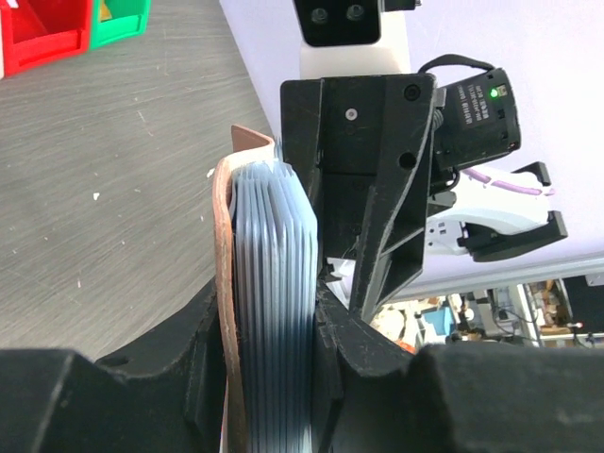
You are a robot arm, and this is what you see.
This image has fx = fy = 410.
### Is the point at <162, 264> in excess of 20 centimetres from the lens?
yes

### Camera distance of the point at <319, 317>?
about 9.8 centimetres

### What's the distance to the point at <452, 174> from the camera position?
about 31.7 centimetres

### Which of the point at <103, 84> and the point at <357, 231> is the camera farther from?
the point at <103, 84>

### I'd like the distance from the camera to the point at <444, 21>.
about 75.7 centimetres

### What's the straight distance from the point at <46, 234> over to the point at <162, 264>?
about 15.7 centimetres

